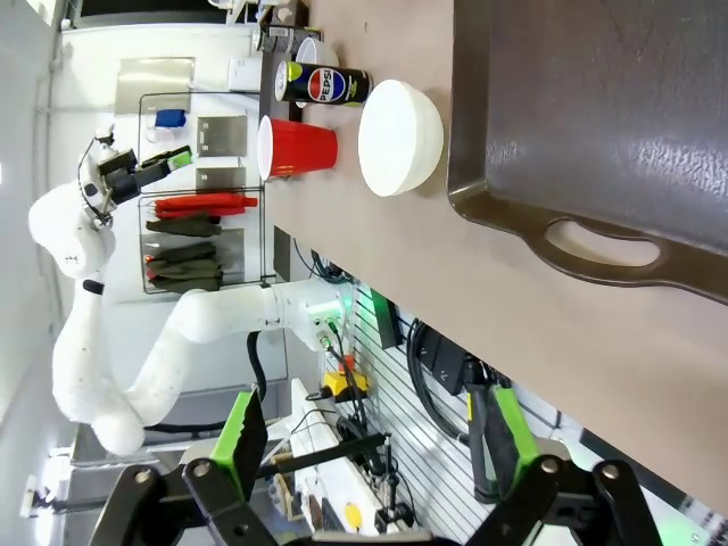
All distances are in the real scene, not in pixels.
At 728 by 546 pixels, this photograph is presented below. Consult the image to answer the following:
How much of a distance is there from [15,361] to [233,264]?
235.0 cm

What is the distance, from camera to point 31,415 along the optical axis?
2338 millimetres

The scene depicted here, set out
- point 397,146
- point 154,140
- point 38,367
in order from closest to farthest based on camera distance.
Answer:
point 397,146, point 38,367, point 154,140

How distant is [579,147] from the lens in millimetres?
239

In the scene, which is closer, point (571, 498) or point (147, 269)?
point (571, 498)

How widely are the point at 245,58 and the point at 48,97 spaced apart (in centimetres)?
202.2

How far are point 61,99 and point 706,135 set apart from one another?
14.551 ft

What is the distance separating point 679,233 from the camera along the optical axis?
0.183 metres

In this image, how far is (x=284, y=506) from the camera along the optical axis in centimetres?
249.1

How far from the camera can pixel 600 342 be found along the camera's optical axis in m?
0.245

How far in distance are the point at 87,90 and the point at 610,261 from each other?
4.347 meters

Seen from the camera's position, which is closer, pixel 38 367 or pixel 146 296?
pixel 38 367

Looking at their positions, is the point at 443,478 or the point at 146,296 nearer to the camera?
the point at 443,478

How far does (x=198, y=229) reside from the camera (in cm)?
372.1

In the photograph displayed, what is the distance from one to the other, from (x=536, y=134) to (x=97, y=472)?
3.820 metres

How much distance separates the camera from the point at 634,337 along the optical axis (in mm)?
220

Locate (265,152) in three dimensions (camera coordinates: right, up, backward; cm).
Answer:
(-15.3, 19.1, -57.7)

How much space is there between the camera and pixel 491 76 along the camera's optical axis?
0.982 feet

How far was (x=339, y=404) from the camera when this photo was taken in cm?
95.3

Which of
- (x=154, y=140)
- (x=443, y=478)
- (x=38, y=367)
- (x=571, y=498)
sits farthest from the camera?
(x=154, y=140)

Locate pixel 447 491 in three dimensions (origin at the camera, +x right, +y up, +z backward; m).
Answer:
(0.141, -0.377, -0.669)

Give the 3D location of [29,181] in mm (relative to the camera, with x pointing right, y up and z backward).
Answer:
(-2857, 845, -2550)

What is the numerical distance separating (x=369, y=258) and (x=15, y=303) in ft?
10.673
